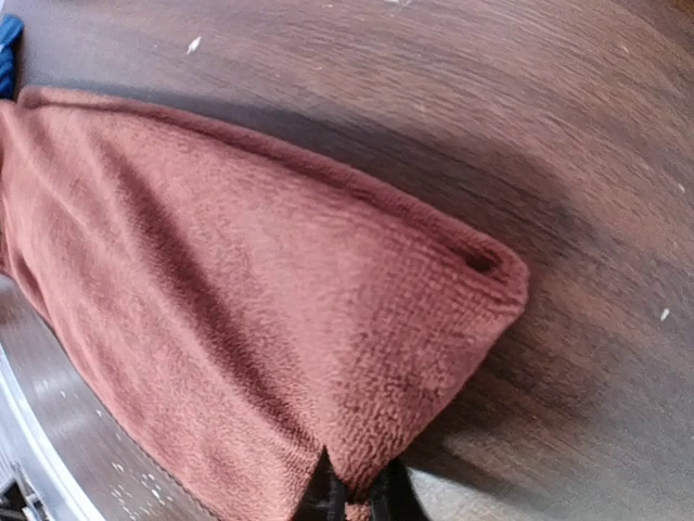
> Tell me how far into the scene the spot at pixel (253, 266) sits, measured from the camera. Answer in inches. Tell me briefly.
Somewhere near 3.7 inches.
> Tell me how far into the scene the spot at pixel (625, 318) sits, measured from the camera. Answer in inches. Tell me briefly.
Somewhere near 2.6 inches.
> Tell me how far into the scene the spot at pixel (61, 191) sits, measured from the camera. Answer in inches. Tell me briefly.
Somewhere near 5.3 inches.
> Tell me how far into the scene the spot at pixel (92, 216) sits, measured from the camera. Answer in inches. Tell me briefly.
Somewhere near 4.9 inches.
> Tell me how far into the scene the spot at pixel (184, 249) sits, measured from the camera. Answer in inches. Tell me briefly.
Somewhere near 4.1 inches.
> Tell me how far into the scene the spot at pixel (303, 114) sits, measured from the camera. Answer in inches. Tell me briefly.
Somewhere near 3.6 inches.
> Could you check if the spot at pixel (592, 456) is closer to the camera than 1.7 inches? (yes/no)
No
